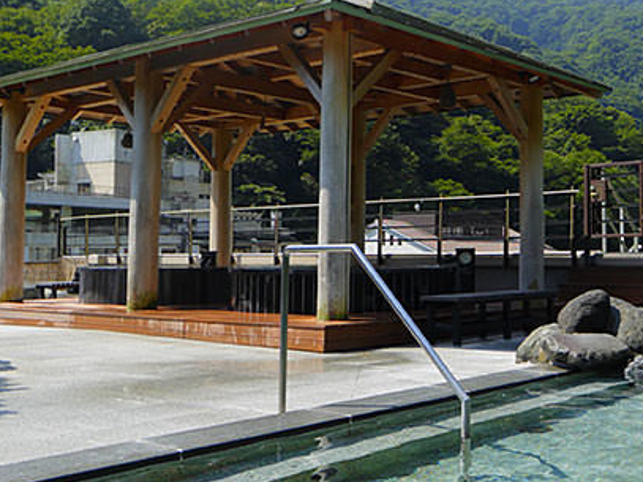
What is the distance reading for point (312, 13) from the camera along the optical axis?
28.1 ft

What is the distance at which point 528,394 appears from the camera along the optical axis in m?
5.54

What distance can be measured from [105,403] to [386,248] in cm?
1086

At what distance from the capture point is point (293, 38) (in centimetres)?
915

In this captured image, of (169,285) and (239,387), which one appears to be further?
(169,285)

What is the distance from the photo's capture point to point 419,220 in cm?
1637

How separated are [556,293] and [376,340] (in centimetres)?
311

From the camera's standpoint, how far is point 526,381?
227 inches

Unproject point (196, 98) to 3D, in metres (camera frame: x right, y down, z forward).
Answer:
(-1.45, -1.87, 12.28)

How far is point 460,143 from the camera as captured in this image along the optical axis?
51.9 meters

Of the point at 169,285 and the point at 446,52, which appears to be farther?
the point at 169,285

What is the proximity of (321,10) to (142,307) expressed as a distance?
454 cm

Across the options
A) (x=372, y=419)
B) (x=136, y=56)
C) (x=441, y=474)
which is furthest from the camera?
(x=136, y=56)

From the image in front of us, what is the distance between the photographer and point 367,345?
8568 mm

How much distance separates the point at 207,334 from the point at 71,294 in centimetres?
784

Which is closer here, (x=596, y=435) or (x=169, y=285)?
(x=596, y=435)

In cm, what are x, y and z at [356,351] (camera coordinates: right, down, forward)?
(41, 109, 836)

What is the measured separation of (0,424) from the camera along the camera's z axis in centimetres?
522

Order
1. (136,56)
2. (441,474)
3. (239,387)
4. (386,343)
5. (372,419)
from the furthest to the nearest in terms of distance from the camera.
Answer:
(136,56)
(386,343)
(239,387)
(372,419)
(441,474)

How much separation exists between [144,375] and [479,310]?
11.8ft

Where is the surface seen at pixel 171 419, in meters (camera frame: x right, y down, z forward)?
(-0.74, 0.99, 4.98)

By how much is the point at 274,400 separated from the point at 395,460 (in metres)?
1.59

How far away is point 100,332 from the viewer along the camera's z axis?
1106 cm
